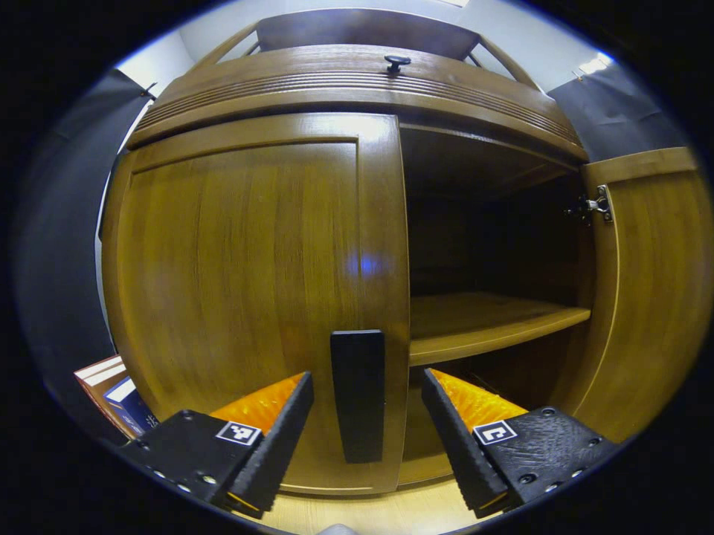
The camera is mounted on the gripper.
Camera distance of the shelf at [488, 323]? Answer in millimeters.
223 mm

Of the point at [376, 296] and the point at [445, 416], which has the smaller depth?
The point at [445, 416]

Tell me which of the point at [256, 348] and the point at [523, 354] sits nearer to the lens.
The point at [256, 348]

